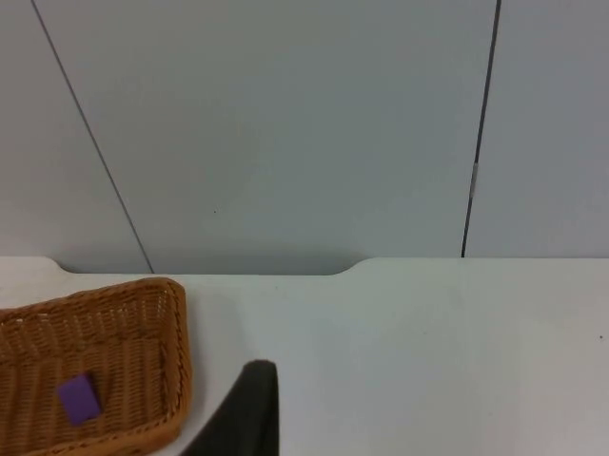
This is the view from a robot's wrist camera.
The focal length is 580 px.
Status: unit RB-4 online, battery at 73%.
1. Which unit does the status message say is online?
The unit that is online is RB-4.
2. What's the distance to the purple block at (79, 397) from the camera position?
23.1 inches
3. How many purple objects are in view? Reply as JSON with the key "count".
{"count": 1}
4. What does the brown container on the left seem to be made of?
Woven wicker or rattan
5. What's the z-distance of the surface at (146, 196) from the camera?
27.0 inches
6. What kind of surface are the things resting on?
A plain white tabletop
